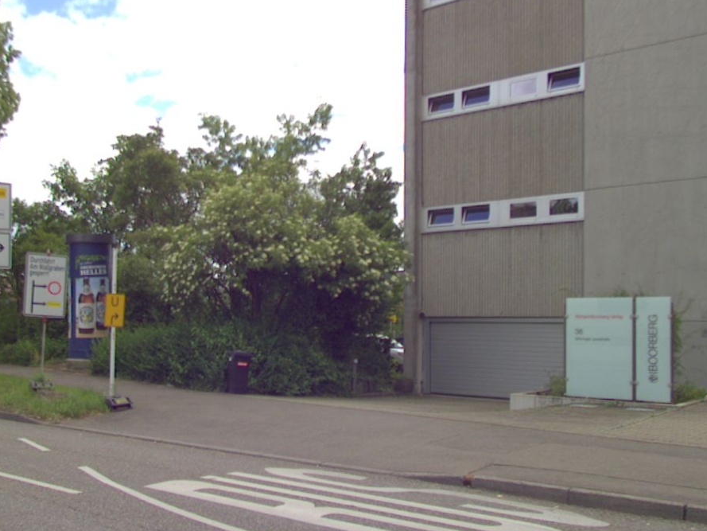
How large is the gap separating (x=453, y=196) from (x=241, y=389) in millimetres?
9519

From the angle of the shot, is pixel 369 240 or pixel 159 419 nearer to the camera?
pixel 159 419

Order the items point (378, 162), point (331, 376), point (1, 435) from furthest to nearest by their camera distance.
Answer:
point (378, 162), point (331, 376), point (1, 435)

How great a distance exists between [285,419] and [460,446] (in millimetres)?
3724

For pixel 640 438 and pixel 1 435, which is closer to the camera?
pixel 640 438

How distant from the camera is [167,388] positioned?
1843 cm

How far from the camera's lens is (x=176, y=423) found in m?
13.2

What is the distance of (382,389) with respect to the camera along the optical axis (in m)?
23.3

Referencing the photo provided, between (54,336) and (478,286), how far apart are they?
1538 centimetres

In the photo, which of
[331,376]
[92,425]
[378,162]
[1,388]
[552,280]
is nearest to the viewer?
[92,425]

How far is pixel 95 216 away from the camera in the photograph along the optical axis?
30.8 metres

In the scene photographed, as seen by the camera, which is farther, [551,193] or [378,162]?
[378,162]

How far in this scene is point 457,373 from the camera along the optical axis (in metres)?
23.1

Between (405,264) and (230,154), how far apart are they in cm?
731

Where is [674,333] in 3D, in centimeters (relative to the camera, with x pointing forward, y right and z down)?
(1428, 534, 115)

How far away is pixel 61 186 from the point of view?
3068cm

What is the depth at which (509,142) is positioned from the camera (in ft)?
73.8

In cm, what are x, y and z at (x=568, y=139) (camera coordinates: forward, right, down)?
(2160, 541, -311)

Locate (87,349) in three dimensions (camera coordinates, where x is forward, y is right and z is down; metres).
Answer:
(23.72, -8.26, 2.52)

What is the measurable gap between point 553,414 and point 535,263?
29.0 ft

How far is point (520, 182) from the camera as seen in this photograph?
2226 cm

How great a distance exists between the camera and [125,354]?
67.5ft

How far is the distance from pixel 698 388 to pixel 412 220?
9.61 metres
